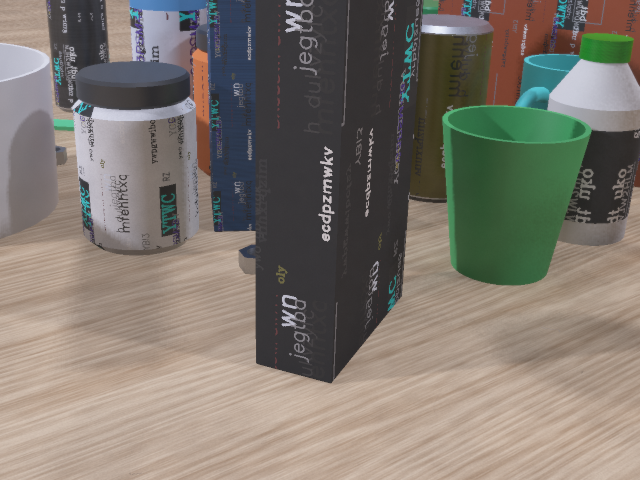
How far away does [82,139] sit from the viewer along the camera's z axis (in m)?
0.478

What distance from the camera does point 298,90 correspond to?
1.093ft

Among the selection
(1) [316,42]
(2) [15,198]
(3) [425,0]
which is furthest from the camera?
(3) [425,0]

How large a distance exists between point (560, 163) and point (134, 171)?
0.760 ft

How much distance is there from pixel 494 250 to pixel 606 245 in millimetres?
109

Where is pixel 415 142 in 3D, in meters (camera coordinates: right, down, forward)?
(0.066, -0.067, 0.582)

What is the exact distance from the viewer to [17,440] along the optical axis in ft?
1.093

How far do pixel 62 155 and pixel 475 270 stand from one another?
34.4cm

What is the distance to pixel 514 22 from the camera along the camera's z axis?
2.147 feet

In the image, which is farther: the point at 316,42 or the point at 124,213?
the point at 124,213

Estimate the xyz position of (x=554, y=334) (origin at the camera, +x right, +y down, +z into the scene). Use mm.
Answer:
(118, 47, 425)

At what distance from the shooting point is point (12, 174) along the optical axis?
1.679 feet

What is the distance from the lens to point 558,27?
63.7 cm

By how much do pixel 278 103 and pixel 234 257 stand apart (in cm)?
17.8

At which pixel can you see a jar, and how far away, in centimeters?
[136, 156], 47.1 centimeters

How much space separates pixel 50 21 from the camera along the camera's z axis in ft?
2.524

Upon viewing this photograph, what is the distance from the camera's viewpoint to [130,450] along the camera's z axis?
0.329m

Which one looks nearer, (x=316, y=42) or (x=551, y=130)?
(x=316, y=42)
